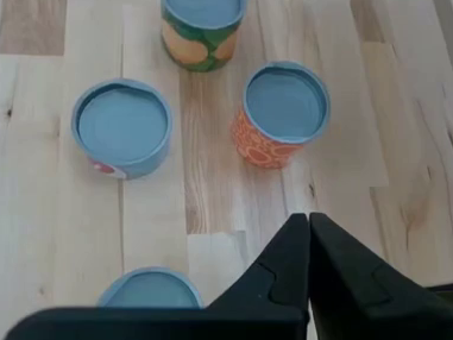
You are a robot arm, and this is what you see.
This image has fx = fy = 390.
Horizontally speaking, is the orange can located at (282, 117) between the blue-topped can located at (120, 111) and the left edge of the image?
no
Does nudging the blue-topped can located at (120, 111) on its right side, as the camera sees it, move it farther or closer, relative to the orange can located at (282, 117)?
farther
